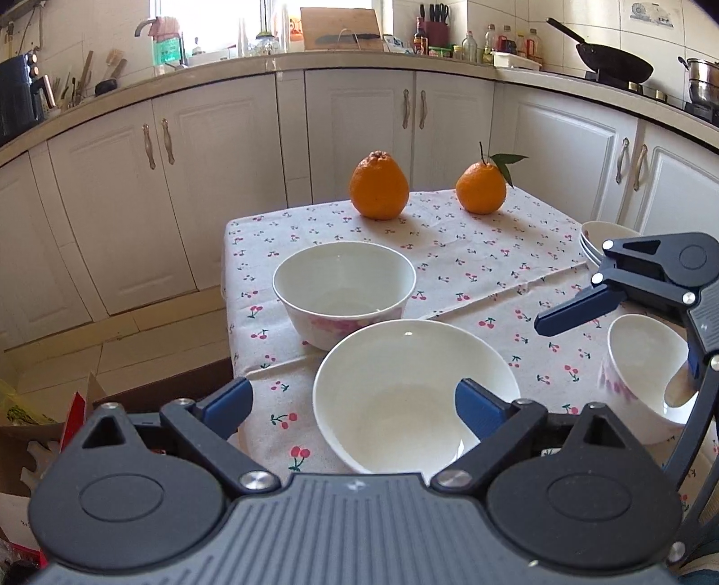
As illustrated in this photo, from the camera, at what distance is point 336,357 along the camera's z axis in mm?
188

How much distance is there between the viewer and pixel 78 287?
878 millimetres

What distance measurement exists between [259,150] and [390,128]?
448 mm

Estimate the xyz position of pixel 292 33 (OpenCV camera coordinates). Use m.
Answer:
(-0.263, -1.124, 1.048)

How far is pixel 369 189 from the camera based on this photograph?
0.417m

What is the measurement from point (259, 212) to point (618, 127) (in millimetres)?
1160

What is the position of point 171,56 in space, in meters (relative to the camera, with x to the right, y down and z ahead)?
(-0.733, -0.979, 0.906)

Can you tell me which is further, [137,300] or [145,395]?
[137,300]

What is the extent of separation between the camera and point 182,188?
34.74 inches

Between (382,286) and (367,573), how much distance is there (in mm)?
262

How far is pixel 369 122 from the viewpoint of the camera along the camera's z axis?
38.98 inches

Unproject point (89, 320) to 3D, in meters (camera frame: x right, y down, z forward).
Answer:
(-0.995, 0.065, 0.960)

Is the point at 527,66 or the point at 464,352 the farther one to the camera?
the point at 527,66

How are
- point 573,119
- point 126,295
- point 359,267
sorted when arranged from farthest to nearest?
point 126,295, point 573,119, point 359,267

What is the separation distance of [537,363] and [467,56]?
4.827 ft

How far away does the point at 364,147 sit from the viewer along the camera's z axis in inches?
40.99

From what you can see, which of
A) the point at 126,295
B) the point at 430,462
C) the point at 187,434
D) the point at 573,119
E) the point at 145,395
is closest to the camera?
the point at 187,434

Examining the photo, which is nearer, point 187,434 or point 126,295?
point 187,434

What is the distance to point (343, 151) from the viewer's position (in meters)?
1.022

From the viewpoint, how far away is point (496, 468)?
0.198 ft

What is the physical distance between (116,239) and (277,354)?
966 mm

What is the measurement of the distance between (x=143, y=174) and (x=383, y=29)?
1.258 m

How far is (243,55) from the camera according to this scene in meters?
1.000
